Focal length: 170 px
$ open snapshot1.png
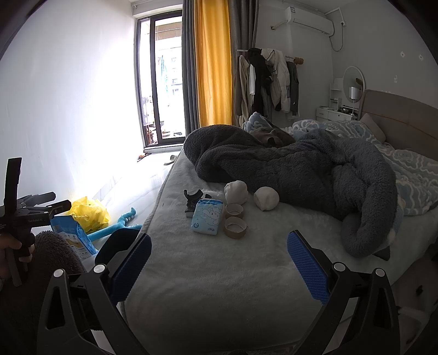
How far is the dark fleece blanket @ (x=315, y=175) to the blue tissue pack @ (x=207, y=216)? 32.6 centimeters
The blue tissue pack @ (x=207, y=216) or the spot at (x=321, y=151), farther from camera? the spot at (x=321, y=151)
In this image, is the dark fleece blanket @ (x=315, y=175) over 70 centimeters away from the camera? no
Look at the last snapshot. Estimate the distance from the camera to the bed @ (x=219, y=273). 25.5 centimeters
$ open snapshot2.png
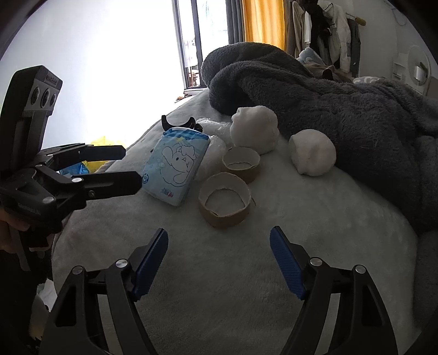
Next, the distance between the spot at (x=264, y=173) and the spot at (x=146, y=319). 18.7 centimeters
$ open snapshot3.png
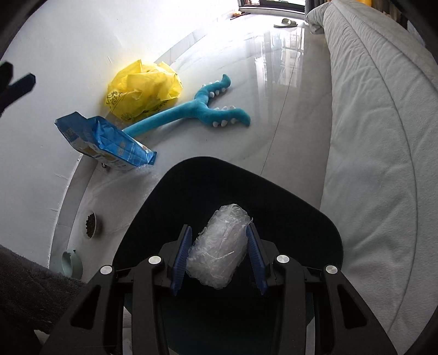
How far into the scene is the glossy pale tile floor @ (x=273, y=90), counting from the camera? 55.9 centimeters
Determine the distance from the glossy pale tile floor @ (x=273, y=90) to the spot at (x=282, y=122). 17.2 centimeters
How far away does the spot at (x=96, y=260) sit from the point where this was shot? 47.7 centimeters
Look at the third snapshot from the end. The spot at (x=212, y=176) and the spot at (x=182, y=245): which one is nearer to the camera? the spot at (x=182, y=245)
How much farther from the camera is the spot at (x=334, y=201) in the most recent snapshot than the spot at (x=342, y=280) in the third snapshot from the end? 12.3 centimeters
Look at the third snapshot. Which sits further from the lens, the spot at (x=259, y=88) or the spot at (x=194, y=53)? the spot at (x=194, y=53)
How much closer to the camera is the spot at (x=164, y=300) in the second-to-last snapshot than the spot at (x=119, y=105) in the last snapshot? 44.1 centimeters
